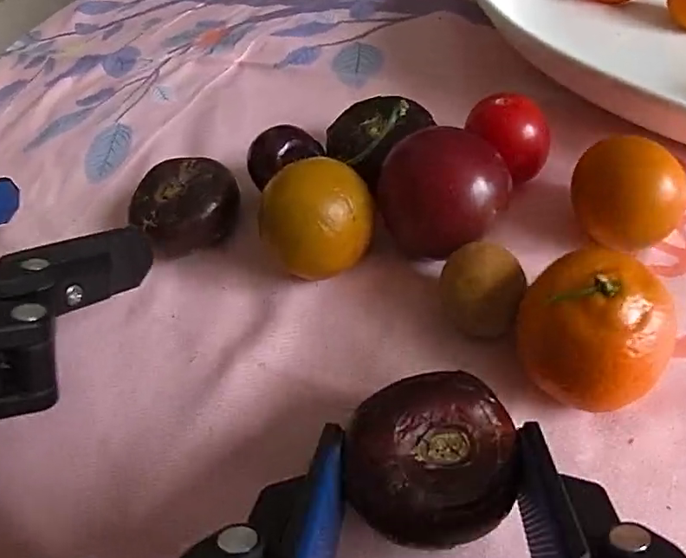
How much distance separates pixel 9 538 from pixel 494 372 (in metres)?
0.157

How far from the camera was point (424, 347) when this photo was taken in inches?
5.78

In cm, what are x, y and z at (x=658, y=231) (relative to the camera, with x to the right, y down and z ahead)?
(9.1, -1.5, 13.6)

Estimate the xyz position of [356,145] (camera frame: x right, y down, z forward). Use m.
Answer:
(0.004, -0.045, 0.177)

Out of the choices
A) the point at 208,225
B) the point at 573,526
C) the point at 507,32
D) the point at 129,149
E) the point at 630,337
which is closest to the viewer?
the point at 573,526

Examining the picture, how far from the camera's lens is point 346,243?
0.152 m

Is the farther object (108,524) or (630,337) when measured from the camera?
(108,524)

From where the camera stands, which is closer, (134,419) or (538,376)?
(538,376)

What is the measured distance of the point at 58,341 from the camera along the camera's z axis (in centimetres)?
17.3

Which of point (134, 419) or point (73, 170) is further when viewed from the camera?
point (73, 170)

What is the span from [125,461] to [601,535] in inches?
4.95

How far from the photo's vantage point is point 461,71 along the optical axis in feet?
0.753

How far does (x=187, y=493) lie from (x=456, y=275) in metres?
0.093

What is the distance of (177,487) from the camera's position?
0.132 m

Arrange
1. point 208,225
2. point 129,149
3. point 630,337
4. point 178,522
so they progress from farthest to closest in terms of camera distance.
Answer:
1. point 129,149
2. point 208,225
3. point 178,522
4. point 630,337

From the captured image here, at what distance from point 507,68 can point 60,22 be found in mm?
406

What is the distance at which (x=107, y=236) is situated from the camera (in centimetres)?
14.0

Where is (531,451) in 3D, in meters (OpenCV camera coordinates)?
(0.037, 0.035, 0.099)

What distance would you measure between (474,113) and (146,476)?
152 mm

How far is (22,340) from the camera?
8.5 centimetres

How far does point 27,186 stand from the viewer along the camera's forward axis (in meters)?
0.242

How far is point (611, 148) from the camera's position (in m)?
0.140

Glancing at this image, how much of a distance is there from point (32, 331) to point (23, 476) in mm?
88
